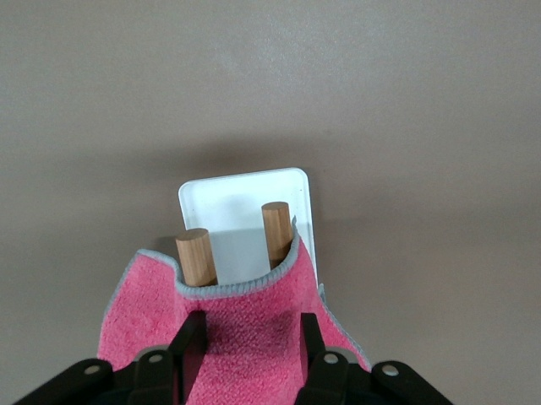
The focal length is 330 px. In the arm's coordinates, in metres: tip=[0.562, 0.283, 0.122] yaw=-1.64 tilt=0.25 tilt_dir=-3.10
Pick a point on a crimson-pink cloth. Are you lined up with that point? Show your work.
Crimson-pink cloth: pixel (250, 366)
Going straight down, the gripper lands at: (252, 329)
Gap right in the picture ≈ -0.001 m
Gap up in the picture ≈ -0.007 m
Picture right, in the arm's axes = (cos(yaw), sin(yaw)) = (cos(-1.64), sin(-1.64)) = (-0.069, -0.998)
Picture up, in the arm's axes = (-sin(yaw), cos(yaw)) = (0.998, -0.069)
Move = gap right * picture right + gap up * picture up = -0.001 * (-0.069, -0.998) + (-0.007) * (0.998, -0.069) = (-0.007, 0.001) m
Goal = tip + move = (0.562, 0.283) + (-0.007, 0.001) = (0.555, 0.284) m
Length of the move = sqrt((-0.007)^2 + 0.001^2) = 0.007 m
Lined up (within 0.02 m)? 0.007 < 0.02, so yes
